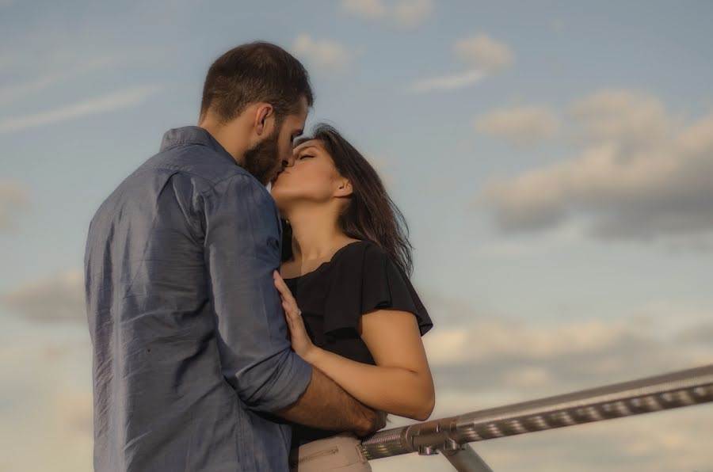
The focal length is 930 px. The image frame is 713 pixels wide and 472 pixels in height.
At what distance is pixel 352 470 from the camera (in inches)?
121

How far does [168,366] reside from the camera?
8.20ft

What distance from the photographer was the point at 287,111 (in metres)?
3.15

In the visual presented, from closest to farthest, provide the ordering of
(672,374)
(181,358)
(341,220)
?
1. (672,374)
2. (181,358)
3. (341,220)

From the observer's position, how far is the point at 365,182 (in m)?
3.92

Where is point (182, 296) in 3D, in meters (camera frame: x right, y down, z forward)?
(-0.48, 0.17, 2.55)

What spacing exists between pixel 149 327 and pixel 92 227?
0.49 metres

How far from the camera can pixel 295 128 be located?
320 cm

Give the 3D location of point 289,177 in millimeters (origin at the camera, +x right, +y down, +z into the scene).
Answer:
(-277, -244, 3850)

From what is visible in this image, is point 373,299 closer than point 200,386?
No

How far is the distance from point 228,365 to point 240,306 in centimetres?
16

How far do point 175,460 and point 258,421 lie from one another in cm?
26

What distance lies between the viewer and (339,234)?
385cm

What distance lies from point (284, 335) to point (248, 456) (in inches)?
13.5

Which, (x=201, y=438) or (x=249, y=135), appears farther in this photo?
(x=249, y=135)

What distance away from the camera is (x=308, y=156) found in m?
3.99

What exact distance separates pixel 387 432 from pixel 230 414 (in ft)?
2.61

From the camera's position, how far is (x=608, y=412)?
7.66ft

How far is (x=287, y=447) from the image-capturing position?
2715mm

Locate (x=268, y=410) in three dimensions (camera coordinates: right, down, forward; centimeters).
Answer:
(-24, 48, 256)

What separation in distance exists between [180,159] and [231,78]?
1.62 feet

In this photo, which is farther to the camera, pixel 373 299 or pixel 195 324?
pixel 373 299

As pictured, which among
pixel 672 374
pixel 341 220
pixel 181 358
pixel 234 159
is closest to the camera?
pixel 672 374
